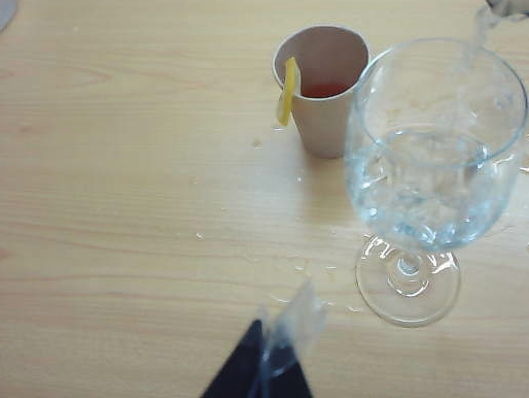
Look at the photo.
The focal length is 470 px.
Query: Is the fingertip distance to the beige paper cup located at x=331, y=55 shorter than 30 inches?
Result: yep
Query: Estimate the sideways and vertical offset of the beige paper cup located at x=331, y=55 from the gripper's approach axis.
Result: 0.9 inches right, then 1.4 inches down
